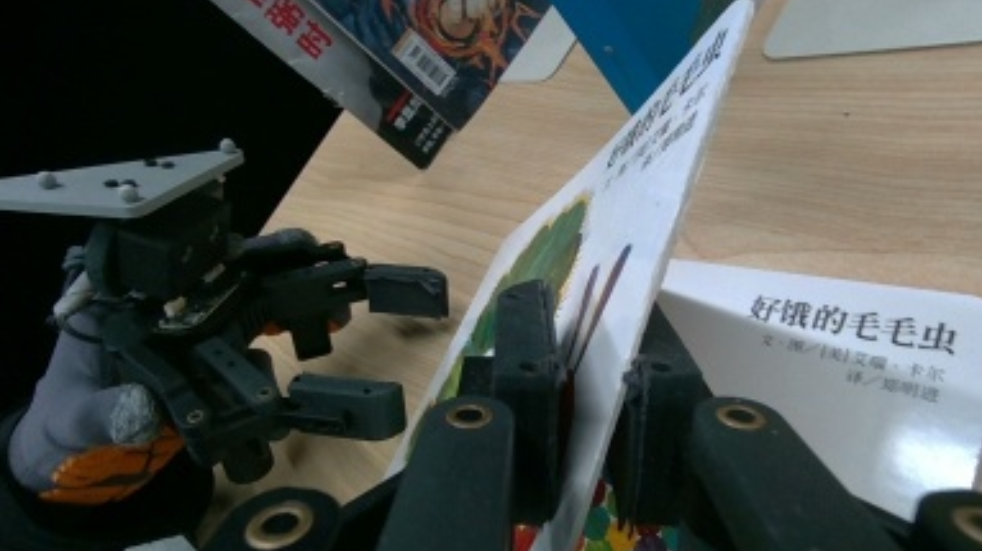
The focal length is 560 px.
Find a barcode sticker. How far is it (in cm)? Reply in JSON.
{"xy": [416, 55], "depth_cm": 34.7}
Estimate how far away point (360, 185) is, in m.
0.433
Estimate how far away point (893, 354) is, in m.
0.148
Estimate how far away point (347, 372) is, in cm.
31.8
